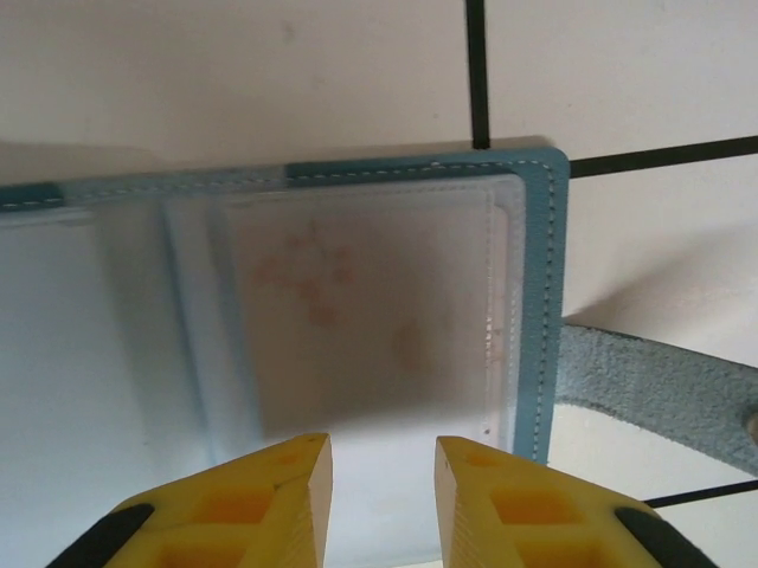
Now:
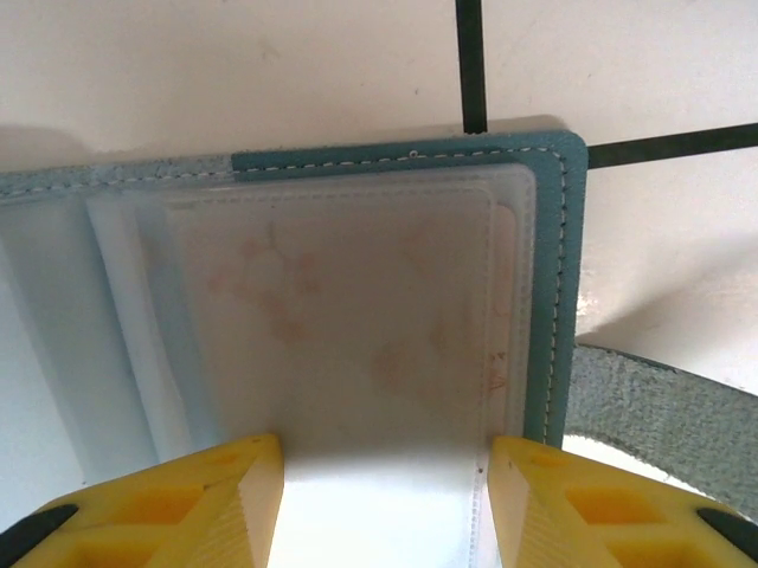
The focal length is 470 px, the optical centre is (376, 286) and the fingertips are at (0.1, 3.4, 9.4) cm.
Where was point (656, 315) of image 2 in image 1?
[626, 298]
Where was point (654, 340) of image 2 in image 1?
[625, 317]
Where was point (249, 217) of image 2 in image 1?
[294, 215]
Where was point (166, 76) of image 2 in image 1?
[234, 102]
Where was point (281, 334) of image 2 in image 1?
[317, 318]
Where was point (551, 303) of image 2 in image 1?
[541, 288]
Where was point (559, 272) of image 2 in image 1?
[549, 261]
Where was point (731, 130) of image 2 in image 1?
[676, 150]
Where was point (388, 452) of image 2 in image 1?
[412, 417]
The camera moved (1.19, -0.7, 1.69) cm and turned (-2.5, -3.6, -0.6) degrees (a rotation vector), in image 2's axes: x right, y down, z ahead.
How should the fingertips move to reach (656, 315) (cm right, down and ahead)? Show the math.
In image 1: (626, 298)
Lens distortion: small
Without the rotation = (626, 298) rotated by (2.5, 3.6, 0.6) degrees = (665, 280)
Shift in y = 280 - 315 = -35 px
Pixels from centre = 280 - 286 = -6 px
Depth = (focal length * move down - pixels from centre * move ahead) / shift = (470 * (-0.7) - (-6) * 1.69) / (-35) = (-329 - (-10.14)) / (-35) = -318.86 / (-35) = 9.1 cm
Right of the camera = (x - centre x) * depth / focal length = (656 - 376) * 9.1 / 470 = 5.4 cm
Down from the camera = (y - centre y) * depth / focal length = (315 - 286) * 9.1 / 470 = 0.6 cm
Offset = (right, down, depth) - fingertips = (5.4, 0.6, 9.1) - (0.1, 3.4, 9.4) = (5.3, -2.8, -0.3) cm
Between the fingers? no
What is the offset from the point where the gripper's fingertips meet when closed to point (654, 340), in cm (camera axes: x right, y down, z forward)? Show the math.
In image 1: (625, 317)
Lens distortion: small
Without the rotation = (625, 317) rotated by (2.5, 3.6, 0.6) degrees = (663, 300)
Shift in y = 300 - 340 = -40 px
Pixels from centre = 300 - 286 = 14 px
Depth = (focal length * move down - pixels from centre * move ahead) / shift = (470 * (-0.7) - 14 * 1.69) / (-40) = (-329 - 23.66) / (-40) = -352.66 / (-40) = 8.8 cm
Right of the camera = (x - centre x) * depth / focal length = (654 - 376) * 8.8 / 470 = 5.2 cm
Down from the camera = (y - centre y) * depth / focal length = (340 - 286) * 8.8 / 470 = 1.0 cm
Offset = (right, down, depth) - fingertips = (5.2, 1.0, 8.8) - (0.1, 3.4, 9.4) = (5.1, -2.4, -0.6) cm
Between the fingers? no
